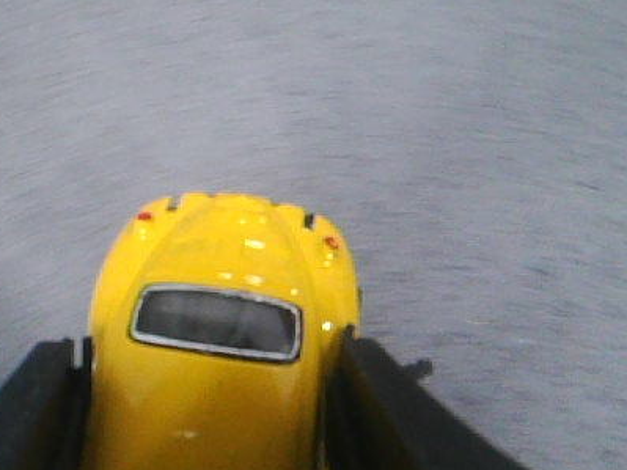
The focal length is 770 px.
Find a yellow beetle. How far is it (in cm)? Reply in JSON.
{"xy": [219, 392], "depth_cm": 10.8}
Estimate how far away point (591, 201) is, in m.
0.32
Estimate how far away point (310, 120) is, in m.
0.36
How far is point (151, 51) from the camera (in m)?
0.39
